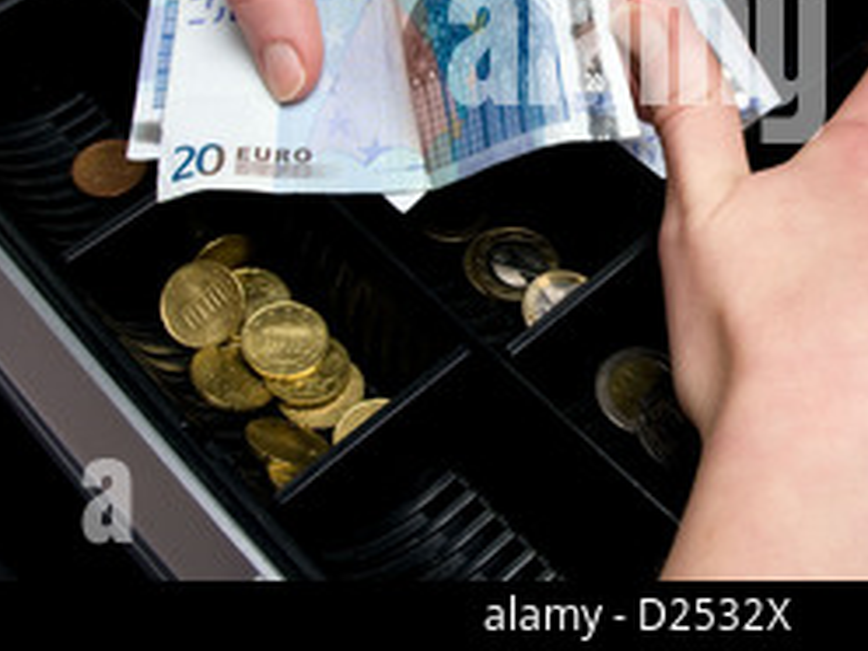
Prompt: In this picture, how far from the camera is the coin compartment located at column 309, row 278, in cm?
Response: About 54.5 cm from the camera.

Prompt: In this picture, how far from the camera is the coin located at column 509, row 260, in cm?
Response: About 53.5 cm from the camera.

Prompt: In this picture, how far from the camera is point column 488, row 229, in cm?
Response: About 54.3 cm from the camera.

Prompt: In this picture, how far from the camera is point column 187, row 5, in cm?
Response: About 51.3 cm from the camera.

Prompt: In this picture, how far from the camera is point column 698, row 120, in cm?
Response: About 44.9 cm from the camera.

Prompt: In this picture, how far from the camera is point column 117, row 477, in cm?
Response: About 45.2 cm from the camera.

